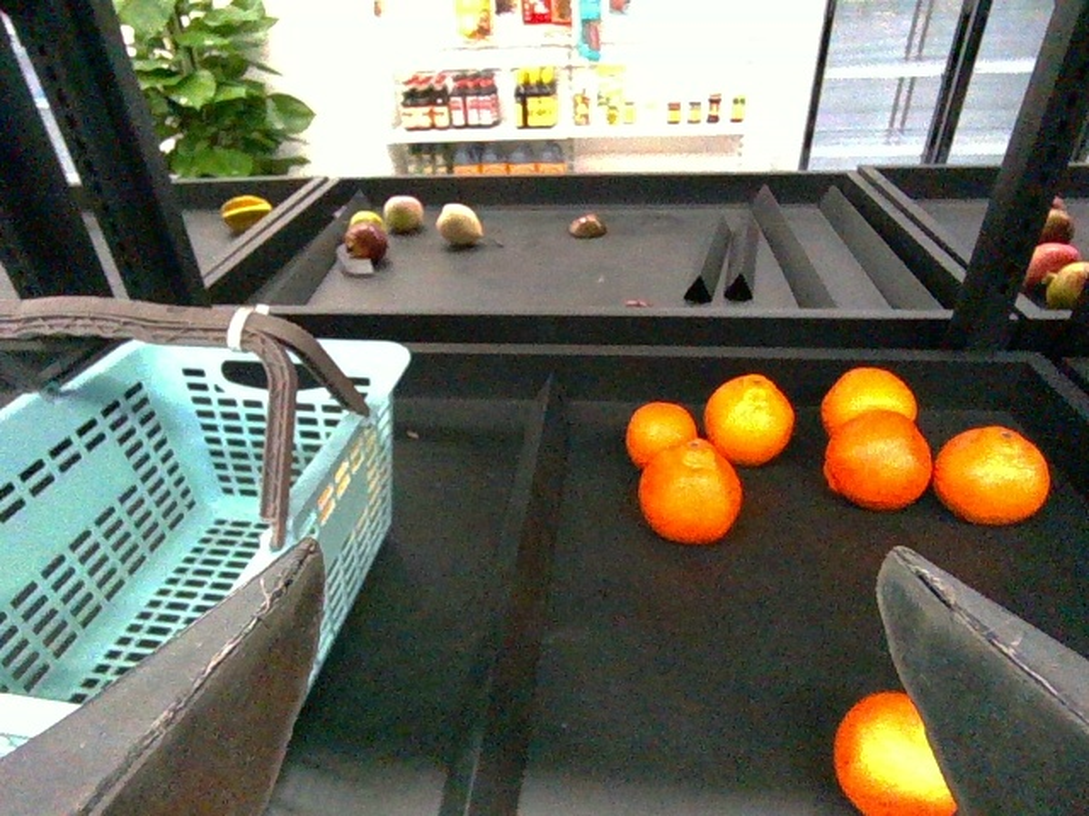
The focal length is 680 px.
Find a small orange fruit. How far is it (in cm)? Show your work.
Position in the image: (992, 476)
Endpoints: (992, 427), (992, 524)
Size in the image = 524 - 427 = 97 px
Physical size ~ 9.2 cm
Depth = focal length * physical size / size in the image = 680 * 9.2 / 97 = 64.5 cm
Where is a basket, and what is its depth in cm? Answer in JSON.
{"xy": [142, 510], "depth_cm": 61.7}
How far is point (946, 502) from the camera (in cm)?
65.7
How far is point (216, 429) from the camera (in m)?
0.66
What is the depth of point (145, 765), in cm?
6.2
